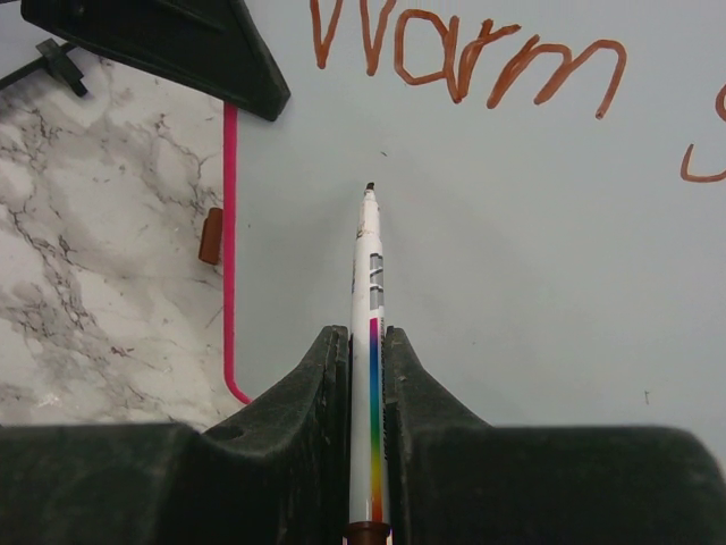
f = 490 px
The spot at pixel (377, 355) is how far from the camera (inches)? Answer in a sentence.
The spot at pixel (377, 355) sits 5.3 inches from the camera.

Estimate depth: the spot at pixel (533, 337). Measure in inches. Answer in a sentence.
The range from the camera to the spot at pixel (533, 337) is 9.9 inches.

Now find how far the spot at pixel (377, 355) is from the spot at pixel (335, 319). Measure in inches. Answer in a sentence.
The direct distance between the spot at pixel (335, 319) and the spot at pixel (377, 355) works out to 5.0 inches.

